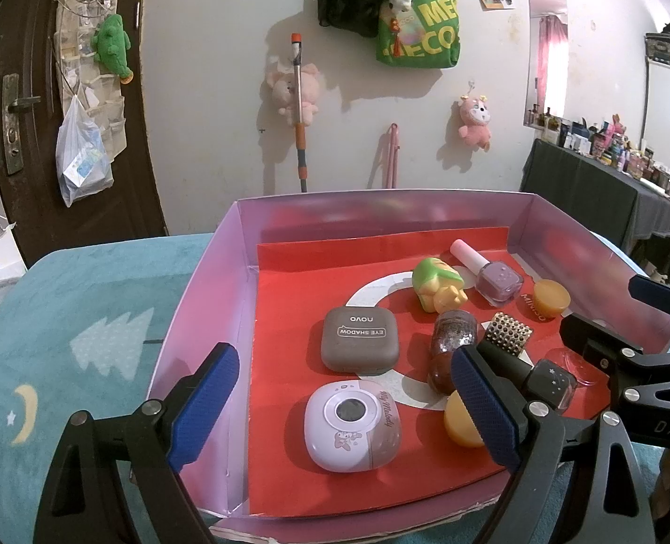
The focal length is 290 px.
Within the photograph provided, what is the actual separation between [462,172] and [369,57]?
67.9 centimetres

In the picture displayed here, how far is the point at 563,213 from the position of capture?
221mm

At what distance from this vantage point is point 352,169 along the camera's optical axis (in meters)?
1.18

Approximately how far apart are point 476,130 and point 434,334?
1.17m

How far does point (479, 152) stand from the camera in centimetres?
116.2

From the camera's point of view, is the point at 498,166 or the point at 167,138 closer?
the point at 167,138

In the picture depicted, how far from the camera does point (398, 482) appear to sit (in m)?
0.11

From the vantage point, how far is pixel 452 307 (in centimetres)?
19.6

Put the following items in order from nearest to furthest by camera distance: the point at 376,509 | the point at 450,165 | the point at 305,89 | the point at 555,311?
the point at 376,509, the point at 555,311, the point at 305,89, the point at 450,165

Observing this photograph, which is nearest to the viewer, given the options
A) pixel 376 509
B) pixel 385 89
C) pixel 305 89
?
pixel 376 509

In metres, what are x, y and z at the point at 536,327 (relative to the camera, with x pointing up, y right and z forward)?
(-0.046, 0.164, 0.192)

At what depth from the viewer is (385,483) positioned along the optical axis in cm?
11.2

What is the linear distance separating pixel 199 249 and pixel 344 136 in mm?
972

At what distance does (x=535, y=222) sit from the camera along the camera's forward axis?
263 millimetres

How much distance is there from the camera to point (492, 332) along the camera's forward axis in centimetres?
17.2

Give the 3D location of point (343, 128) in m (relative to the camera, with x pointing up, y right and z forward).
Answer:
(0.583, 0.033, 1.074)

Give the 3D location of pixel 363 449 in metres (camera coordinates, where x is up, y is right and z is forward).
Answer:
(-0.076, 0.012, 0.108)

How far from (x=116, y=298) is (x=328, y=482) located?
25.7 centimetres

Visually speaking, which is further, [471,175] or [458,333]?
[471,175]

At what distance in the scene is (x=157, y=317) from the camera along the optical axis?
21.2 centimetres

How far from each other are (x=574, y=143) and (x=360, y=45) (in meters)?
1.16

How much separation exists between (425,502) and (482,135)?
1.29 m

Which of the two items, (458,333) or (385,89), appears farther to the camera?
(385,89)
